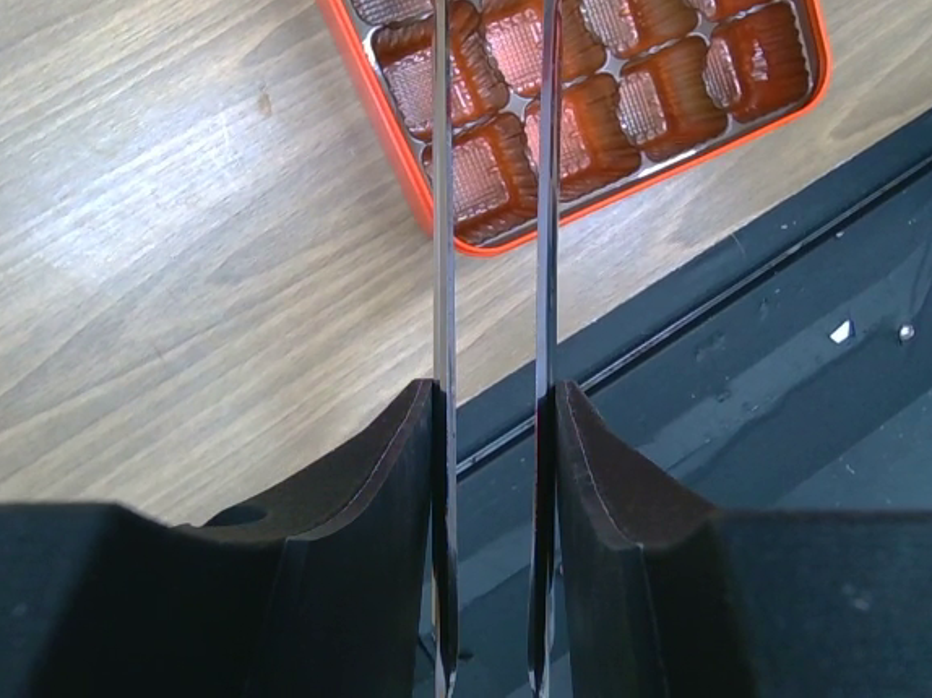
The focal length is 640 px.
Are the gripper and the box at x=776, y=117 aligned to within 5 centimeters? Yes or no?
no
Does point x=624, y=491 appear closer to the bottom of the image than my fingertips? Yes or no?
Yes.
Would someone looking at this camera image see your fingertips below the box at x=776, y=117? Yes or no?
Yes.
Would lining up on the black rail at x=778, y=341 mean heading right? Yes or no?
yes
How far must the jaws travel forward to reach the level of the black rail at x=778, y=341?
Roughly 13.8 centimeters.
